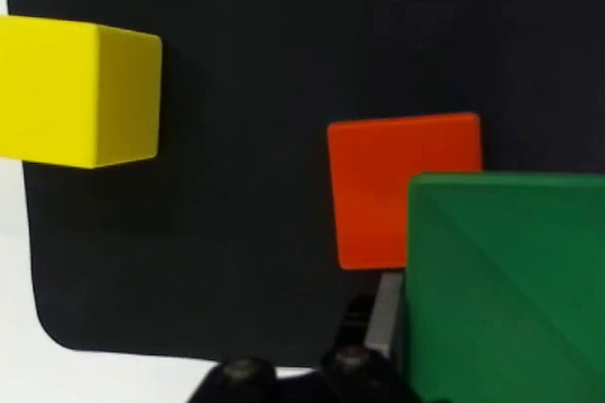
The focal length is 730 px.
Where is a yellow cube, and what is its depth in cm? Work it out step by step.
Pixel: (32, 88)
Edges: (57, 165), (66, 20)
Apparent size = sqrt((66 - 57)^2 + (165 - 20)^2) = 145 px
Real size: about 4.9 cm
Depth = focal length * real size / apparent size = 730 * 4.9 / 145 = 24.7 cm
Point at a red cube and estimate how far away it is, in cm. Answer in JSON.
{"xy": [373, 192], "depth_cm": 24.0}
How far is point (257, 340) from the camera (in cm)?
31.3
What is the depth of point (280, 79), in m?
0.290
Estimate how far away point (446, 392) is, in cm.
15.9
